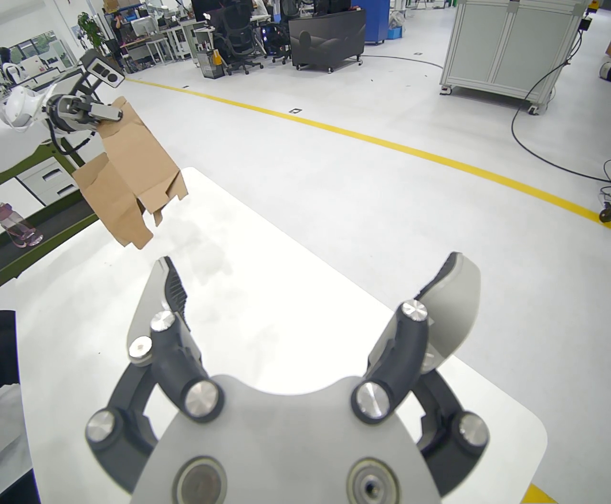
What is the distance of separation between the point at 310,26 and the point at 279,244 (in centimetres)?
352.6

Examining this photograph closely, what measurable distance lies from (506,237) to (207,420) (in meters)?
1.574

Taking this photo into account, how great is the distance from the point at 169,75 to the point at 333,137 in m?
3.306

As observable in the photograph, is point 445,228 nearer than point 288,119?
Yes

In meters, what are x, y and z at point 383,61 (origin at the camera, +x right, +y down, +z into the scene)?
(1.304, -2.695, 3.355)

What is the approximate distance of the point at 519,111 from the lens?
2.049 metres

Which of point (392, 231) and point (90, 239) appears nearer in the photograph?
point (90, 239)

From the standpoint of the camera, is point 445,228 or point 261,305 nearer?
point 261,305

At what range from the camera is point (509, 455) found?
0.233 metres

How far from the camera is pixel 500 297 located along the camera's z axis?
37.19 inches

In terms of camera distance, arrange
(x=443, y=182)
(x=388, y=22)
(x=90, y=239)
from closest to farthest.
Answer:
(x=90, y=239) → (x=443, y=182) → (x=388, y=22)

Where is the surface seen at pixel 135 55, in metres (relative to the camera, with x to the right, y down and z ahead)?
(-2.724, -3.058, 3.586)

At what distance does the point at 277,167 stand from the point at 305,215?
584 mm

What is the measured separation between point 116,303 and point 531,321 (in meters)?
1.426

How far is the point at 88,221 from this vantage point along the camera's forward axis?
2.836 ft

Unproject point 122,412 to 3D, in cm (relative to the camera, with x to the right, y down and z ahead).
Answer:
(-5.2, 5.3, 6.2)

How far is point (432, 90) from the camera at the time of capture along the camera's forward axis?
8.241 ft

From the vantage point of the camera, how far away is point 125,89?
333.8 cm

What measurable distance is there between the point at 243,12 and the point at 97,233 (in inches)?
140.93

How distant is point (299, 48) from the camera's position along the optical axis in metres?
3.012

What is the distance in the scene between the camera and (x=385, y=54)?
3.530m

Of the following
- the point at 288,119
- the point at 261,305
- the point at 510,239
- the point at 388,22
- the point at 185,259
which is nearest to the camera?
the point at 261,305

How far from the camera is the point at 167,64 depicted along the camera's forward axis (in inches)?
156.56
